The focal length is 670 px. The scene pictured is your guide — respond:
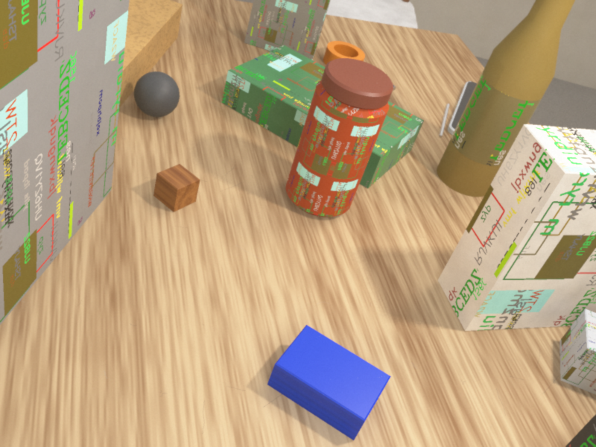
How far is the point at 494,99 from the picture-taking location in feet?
2.02

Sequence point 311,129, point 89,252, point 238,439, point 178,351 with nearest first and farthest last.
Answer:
point 238,439 → point 178,351 → point 89,252 → point 311,129

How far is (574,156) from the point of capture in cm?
44.9

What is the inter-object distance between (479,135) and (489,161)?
0.03 meters

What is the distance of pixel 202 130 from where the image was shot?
64.8 cm

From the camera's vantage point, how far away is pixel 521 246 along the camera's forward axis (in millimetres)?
471

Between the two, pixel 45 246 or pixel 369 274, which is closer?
pixel 45 246

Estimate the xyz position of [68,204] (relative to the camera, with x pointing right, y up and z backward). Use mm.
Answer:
(-160, 13, -467)

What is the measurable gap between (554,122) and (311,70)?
2293mm

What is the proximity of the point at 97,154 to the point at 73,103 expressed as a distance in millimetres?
78

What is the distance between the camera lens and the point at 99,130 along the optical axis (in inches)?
18.70

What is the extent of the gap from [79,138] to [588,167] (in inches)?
13.31

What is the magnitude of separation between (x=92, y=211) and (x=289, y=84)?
0.836 ft

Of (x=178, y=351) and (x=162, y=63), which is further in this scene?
(x=162, y=63)

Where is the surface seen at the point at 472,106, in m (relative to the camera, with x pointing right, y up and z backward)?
(0.167, 0.112, -0.639)

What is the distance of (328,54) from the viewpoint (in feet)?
2.67

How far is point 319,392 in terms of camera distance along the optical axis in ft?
1.38

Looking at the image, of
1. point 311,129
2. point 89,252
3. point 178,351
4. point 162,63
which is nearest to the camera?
point 178,351

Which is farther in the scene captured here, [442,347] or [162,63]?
[162,63]

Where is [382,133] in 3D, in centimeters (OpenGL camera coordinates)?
(8.2, 8.8, -65.1)

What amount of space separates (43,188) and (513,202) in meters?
0.32

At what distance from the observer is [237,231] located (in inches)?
21.65

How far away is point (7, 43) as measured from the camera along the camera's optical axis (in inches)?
12.53
